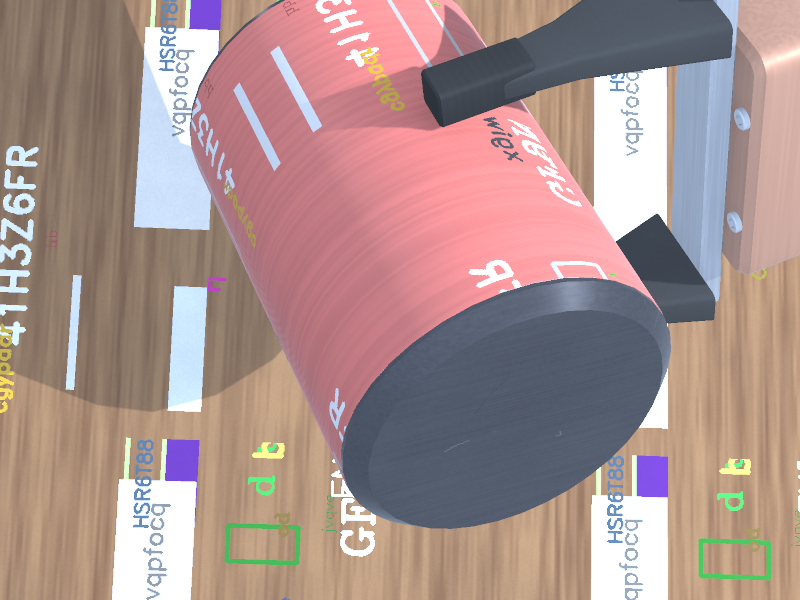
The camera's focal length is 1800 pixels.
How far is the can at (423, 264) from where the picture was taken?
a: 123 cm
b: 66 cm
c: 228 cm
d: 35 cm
d
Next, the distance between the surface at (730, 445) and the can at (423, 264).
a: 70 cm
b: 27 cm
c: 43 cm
c
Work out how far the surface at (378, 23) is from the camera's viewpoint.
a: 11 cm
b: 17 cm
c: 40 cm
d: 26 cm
c
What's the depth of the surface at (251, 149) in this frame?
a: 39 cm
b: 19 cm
a
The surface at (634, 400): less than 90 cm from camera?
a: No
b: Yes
b
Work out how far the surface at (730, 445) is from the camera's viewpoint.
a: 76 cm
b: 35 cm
a
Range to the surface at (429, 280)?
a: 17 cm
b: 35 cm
b
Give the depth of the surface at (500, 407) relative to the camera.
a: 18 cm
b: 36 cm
b
